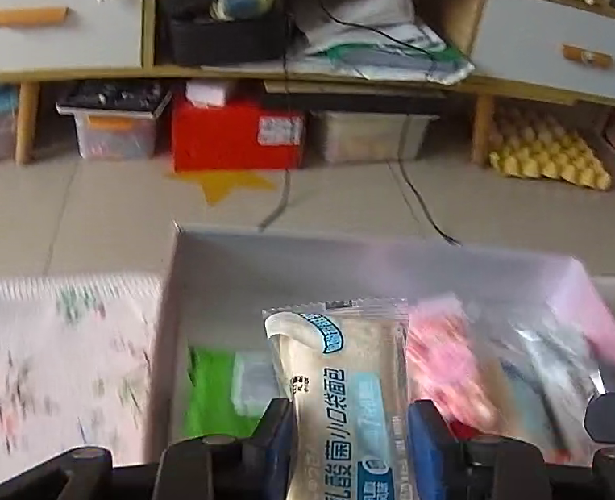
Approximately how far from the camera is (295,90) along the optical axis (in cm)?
98.1

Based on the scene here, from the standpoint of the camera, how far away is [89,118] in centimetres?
97.4

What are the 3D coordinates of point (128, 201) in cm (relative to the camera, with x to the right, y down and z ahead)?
(-29.7, -8.2, 96.4)

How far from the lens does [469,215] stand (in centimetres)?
104.8

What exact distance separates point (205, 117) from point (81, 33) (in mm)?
254

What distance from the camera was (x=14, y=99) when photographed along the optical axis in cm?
94.3

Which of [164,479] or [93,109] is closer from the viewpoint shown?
[164,479]

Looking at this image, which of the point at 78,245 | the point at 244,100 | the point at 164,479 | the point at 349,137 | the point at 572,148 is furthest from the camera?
the point at 572,148

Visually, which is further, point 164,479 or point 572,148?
point 572,148

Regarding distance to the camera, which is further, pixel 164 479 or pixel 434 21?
pixel 434 21

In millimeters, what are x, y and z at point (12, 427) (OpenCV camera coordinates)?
(-146, 84, 260)

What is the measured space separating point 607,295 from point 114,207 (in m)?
0.77

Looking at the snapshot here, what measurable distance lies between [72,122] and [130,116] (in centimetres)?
19.4

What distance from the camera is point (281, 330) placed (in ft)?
0.54

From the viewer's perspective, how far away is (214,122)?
0.99 metres

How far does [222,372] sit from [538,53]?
957 mm

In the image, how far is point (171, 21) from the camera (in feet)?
2.85

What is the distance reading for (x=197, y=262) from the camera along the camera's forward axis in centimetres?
33.2

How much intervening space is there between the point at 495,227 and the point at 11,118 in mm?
890

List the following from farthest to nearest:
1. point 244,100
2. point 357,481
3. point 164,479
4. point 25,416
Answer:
point 244,100
point 25,416
point 357,481
point 164,479

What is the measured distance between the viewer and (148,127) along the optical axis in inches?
39.44

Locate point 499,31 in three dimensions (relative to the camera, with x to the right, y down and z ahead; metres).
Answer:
(0.326, -0.382, 0.954)

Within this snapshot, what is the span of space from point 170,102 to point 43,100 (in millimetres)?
235
